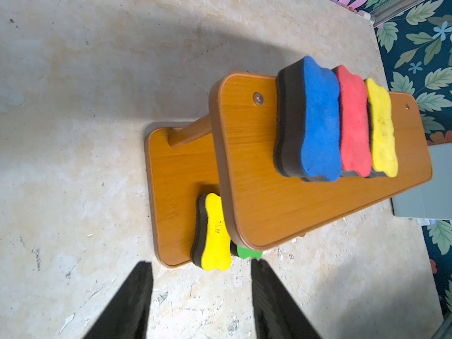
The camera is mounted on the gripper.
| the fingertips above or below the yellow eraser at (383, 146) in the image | below |
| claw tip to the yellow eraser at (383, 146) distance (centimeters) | 16.4 |
